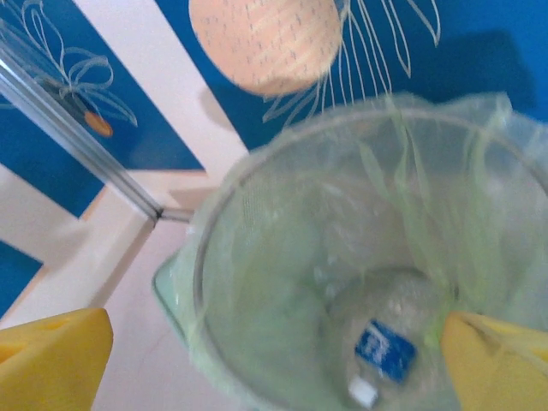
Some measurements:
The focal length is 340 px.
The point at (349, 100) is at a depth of 0.387 m.
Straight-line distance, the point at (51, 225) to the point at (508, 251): 0.754 m.
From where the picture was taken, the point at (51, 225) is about 0.674 m away.
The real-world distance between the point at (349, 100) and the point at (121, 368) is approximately 0.586 m.
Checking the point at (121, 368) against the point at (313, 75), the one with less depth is the point at (313, 75).
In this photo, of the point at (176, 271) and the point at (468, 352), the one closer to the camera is the point at (468, 352).
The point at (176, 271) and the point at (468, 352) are 0.236 m apart.
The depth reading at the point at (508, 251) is 0.240 m.
